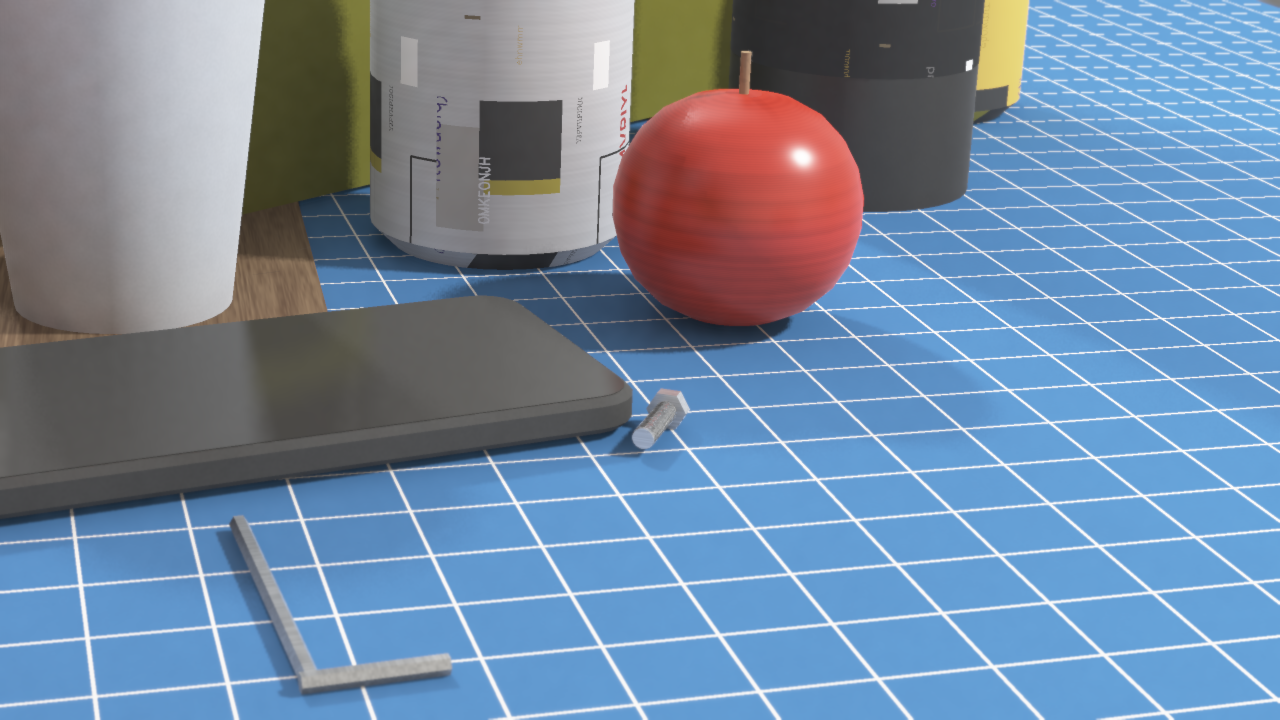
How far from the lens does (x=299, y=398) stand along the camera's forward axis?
45.5 centimetres

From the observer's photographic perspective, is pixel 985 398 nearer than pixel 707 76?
Yes

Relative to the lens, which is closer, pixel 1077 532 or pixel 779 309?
pixel 1077 532

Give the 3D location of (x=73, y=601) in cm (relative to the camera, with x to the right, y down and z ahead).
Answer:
(-9.9, 4.2, 38.3)

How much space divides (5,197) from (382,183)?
0.356 feet

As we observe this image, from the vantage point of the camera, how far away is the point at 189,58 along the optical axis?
0.492 m

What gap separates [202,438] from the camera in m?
0.432

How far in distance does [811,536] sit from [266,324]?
14.7cm

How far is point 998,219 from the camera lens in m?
0.646

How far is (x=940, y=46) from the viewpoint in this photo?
63.9 centimetres

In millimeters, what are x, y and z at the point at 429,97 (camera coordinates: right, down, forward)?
(-54, -67, 562)

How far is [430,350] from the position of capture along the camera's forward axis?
1.597ft

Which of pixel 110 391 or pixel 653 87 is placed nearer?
pixel 110 391

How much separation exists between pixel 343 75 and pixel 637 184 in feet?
0.472

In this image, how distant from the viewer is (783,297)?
1.714ft

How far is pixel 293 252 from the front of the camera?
581 mm

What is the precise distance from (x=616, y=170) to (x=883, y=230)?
9.0 cm
